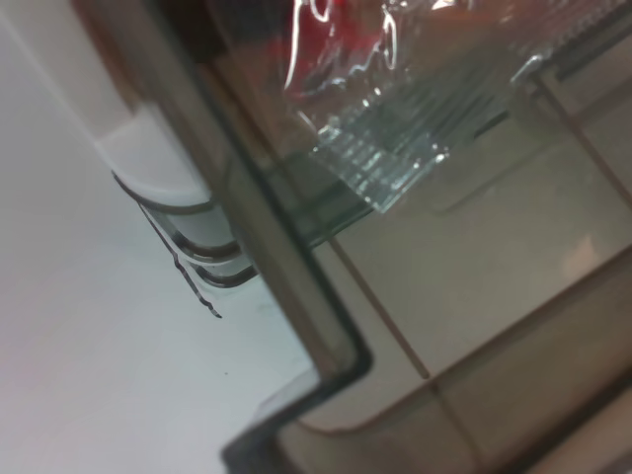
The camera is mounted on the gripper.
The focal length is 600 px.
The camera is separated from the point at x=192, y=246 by 22.4 cm.
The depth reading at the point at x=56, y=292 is 34.0 cm.
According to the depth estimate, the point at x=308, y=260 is 5.8 cm from the camera.
